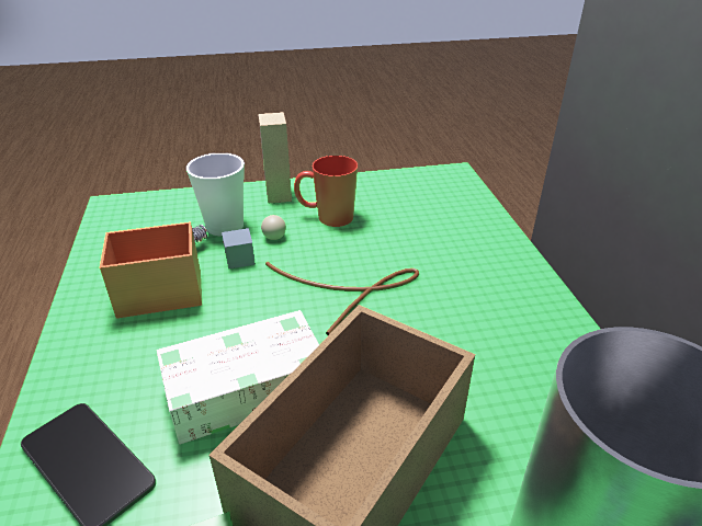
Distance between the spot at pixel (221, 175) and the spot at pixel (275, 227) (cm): 13.7
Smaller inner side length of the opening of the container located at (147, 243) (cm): 7.7
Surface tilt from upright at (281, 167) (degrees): 0
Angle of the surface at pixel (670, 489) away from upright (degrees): 1
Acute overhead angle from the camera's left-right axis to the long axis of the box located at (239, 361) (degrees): 23
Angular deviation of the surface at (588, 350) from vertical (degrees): 0
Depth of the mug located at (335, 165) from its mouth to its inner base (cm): 9.4
